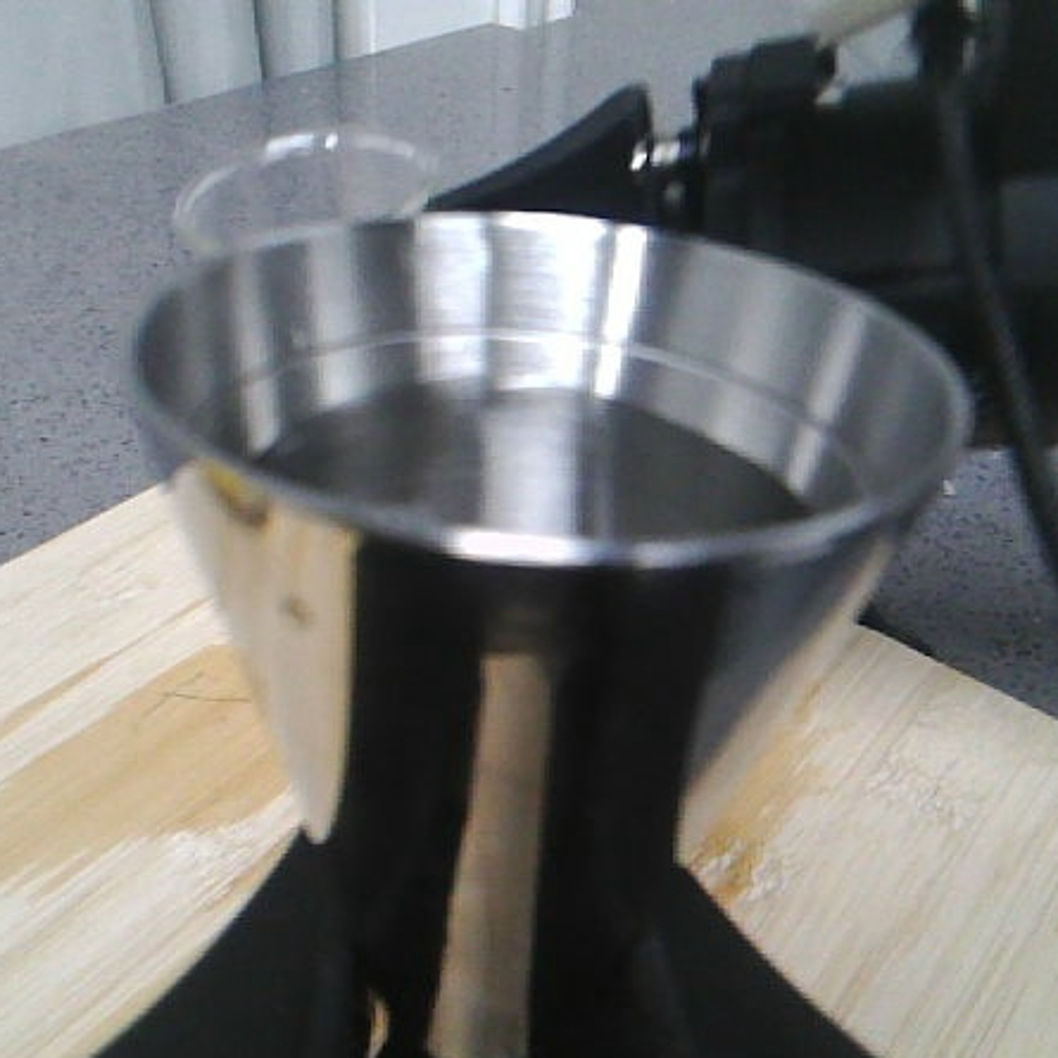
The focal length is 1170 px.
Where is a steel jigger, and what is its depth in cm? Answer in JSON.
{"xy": [545, 493], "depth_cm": 9.5}
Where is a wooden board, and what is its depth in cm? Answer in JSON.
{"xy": [8, 809], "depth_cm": 24.2}
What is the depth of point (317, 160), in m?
0.23
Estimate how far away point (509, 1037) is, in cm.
8.5
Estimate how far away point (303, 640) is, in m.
0.06
